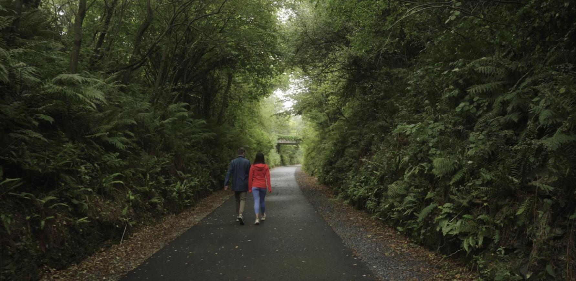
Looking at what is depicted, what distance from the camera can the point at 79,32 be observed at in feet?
24.4

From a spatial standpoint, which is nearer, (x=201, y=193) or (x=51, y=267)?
(x=51, y=267)

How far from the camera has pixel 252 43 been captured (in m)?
14.5

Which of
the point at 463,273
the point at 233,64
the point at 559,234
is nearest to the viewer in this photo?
the point at 559,234

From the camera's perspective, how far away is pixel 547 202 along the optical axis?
3717 mm

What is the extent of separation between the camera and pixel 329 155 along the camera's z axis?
16.9 m

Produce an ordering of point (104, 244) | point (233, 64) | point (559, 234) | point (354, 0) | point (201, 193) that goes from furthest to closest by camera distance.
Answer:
point (233, 64), point (201, 193), point (354, 0), point (104, 244), point (559, 234)

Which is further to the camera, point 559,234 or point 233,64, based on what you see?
point 233,64

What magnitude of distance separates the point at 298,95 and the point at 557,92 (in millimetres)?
17663

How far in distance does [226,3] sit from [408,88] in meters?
8.32

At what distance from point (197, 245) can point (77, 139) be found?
11.1 ft

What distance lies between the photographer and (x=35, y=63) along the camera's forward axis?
670 cm

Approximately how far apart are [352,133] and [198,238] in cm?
876

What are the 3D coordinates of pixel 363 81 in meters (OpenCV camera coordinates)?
(3.21, -2.48, 13.86)

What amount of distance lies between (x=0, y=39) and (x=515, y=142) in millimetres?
8924

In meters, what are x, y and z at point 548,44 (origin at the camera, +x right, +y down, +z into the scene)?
(3.78, -1.39, 4.75)

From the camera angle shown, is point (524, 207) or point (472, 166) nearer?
point (524, 207)

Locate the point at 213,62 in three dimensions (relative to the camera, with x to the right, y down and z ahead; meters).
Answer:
(-3.93, -4.07, 17.17)

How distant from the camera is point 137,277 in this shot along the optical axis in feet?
15.6

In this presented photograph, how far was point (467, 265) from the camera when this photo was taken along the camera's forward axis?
470cm

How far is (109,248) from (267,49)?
446 inches

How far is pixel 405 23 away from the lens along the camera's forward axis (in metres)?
9.46

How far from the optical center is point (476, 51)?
6.34 metres
